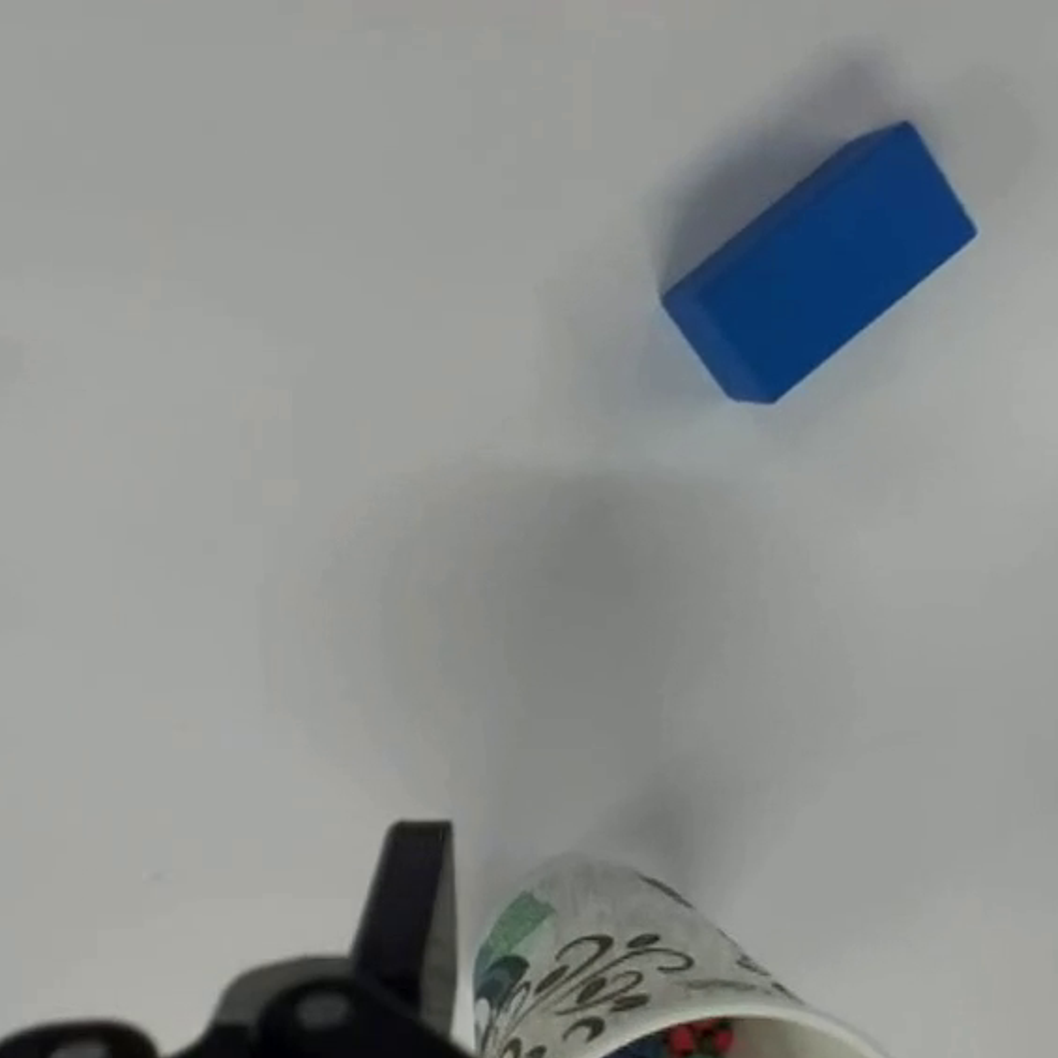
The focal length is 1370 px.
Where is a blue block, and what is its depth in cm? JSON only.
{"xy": [849, 240], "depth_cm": 29.1}
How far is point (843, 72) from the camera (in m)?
0.319
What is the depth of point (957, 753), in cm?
36.9
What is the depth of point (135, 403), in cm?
30.9
